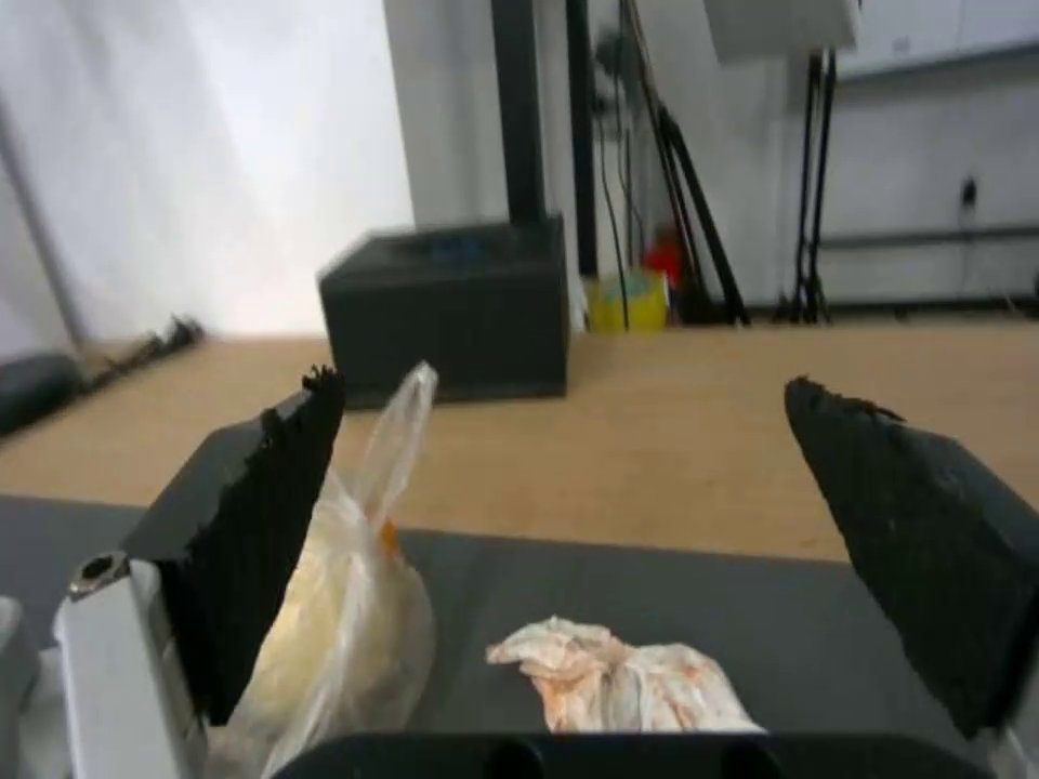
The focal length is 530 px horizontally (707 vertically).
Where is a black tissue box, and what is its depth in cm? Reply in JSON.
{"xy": [448, 303], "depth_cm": 40.1}
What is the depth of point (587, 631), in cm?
24.0
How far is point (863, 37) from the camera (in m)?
2.000
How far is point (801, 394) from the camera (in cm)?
11.7
